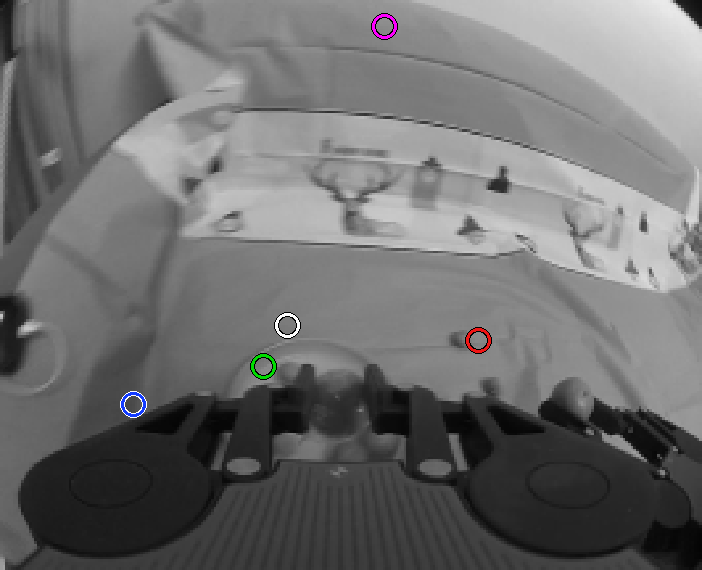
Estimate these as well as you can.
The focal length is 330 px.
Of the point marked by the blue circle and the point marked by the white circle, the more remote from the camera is the point marked by the white circle.
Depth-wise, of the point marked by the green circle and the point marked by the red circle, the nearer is the point marked by the green circle.
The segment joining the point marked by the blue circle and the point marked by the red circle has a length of 468 millimetres.
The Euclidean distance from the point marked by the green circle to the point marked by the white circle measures 78 millimetres.
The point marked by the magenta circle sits 427 millimetres from the camera.
